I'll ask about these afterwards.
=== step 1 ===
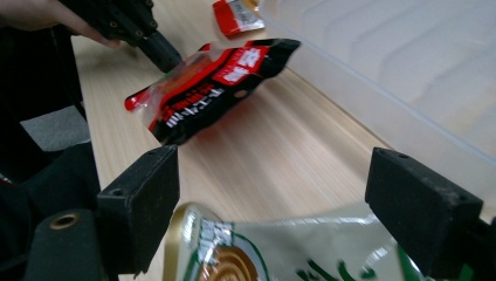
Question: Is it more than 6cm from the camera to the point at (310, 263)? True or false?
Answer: True.

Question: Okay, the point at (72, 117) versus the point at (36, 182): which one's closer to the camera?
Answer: The point at (36, 182).

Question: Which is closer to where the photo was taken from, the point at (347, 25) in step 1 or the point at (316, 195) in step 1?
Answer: The point at (316, 195) in step 1.

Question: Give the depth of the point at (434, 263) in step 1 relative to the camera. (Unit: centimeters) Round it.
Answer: 7cm.

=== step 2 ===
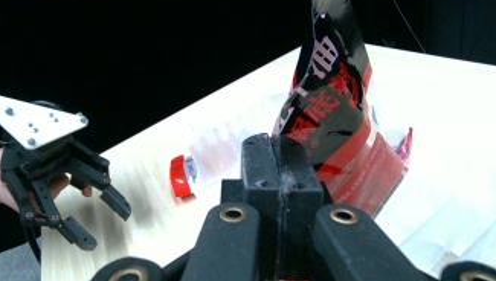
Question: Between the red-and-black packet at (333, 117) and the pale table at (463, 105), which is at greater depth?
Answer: The pale table.

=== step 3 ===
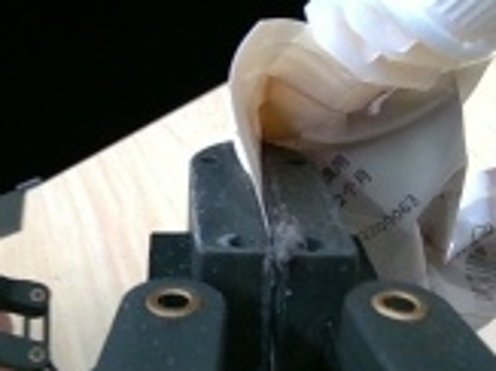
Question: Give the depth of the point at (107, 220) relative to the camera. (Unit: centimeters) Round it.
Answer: 42cm.

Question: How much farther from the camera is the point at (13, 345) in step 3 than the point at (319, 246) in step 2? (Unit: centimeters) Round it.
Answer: 18cm.

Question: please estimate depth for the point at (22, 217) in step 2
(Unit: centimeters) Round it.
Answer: 31cm.

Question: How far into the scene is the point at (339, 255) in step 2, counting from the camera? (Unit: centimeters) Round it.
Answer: 6cm.

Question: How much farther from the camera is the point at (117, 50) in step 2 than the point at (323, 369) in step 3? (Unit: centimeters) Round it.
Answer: 93cm.

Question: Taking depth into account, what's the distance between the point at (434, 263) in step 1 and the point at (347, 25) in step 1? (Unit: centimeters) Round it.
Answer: 20cm.

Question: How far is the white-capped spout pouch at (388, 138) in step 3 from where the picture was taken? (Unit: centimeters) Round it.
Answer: 12cm.

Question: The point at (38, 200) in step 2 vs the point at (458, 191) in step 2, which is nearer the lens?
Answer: The point at (458, 191) in step 2.

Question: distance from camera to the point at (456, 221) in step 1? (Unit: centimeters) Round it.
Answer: 6cm.

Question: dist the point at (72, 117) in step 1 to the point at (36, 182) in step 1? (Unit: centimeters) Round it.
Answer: 114cm.

